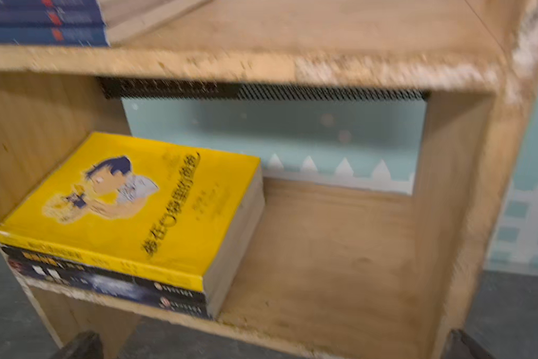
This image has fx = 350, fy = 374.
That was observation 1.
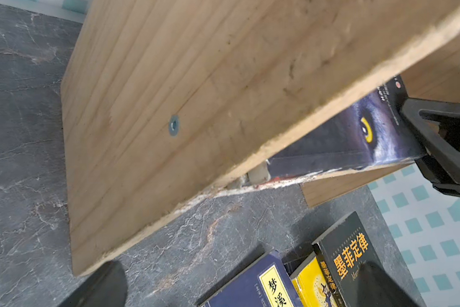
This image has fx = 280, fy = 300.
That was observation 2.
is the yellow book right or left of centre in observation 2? right
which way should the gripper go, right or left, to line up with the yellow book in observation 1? left
